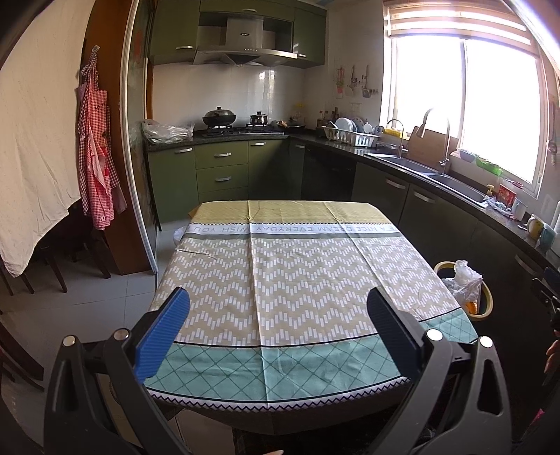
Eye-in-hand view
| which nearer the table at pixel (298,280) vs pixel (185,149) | The table at pixel (298,280). |
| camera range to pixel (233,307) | 0.325 m. |
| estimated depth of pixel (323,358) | 0.252 m. |
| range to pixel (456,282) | 0.393 m. |
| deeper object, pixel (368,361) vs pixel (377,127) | Pixel (377,127). |
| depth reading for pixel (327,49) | 1.653 m. |
